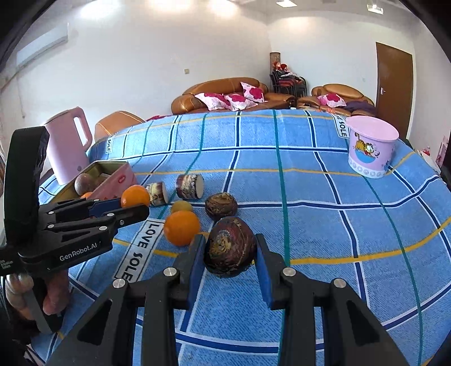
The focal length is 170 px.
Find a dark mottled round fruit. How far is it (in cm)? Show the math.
Pixel: (230, 247)
Edges: (208, 236), (253, 259)
Span in the image = √((253 − 208)² + (259 − 236)²) = 51 px
Real span ≈ 3.3 cm
Depth = focal length × real span ÷ span in the image = 170 × 3.3 ÷ 51 = 11.0 cm
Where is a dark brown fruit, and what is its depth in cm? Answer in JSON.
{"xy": [85, 183], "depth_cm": 25.5}
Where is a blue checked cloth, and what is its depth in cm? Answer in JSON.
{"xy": [332, 221], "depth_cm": 17.2}
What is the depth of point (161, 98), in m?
2.135
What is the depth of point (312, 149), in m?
0.306
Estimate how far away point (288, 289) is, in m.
0.065
